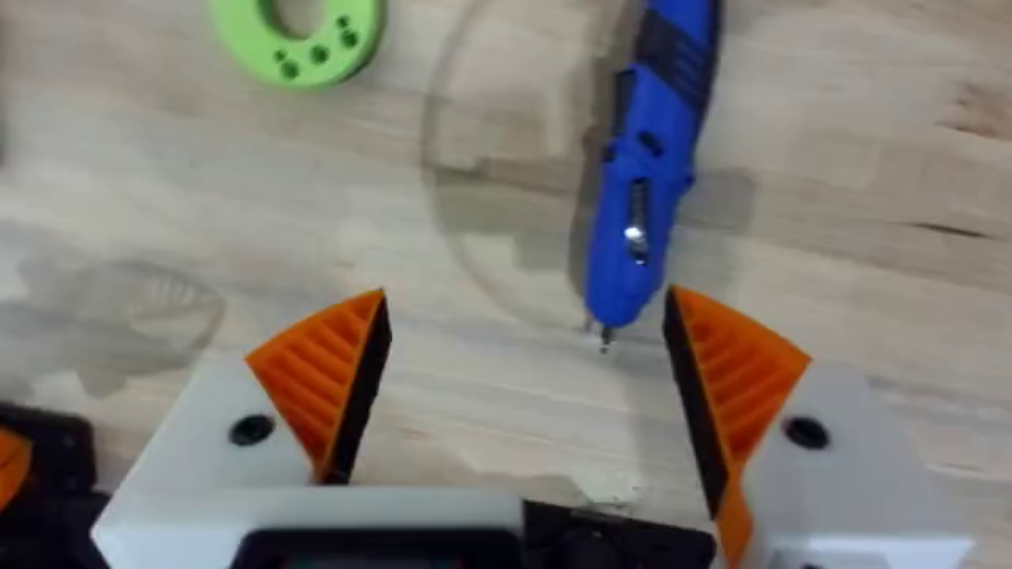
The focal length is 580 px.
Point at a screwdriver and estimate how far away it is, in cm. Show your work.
Pixel: (649, 158)
Edge pixels: (599, 164), (691, 181)
Size in the image = sqrt((691 - 599)^2 + (181 - 164)^2) = 94 px
Physical size ≈ 5.2 cm
Depth = focal length * physical size / size in the image = 580 * 5.2 / 94 = 32.1 cm
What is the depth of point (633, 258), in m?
0.332
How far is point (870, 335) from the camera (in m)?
0.396
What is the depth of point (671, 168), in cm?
31.7
